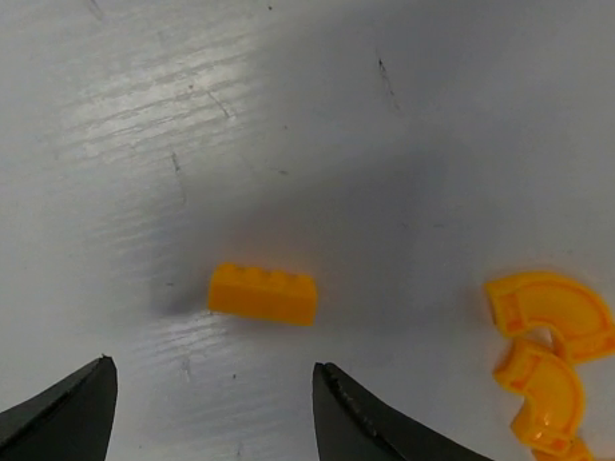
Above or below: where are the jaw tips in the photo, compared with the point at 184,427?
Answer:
Above.
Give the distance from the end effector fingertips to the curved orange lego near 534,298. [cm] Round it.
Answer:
10 centimeters.
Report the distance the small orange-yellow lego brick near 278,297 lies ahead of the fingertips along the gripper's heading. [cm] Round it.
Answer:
2 centimeters.
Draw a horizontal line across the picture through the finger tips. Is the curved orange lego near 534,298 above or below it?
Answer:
Above.
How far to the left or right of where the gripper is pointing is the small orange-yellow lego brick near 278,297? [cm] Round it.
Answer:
Right: 2 centimeters.
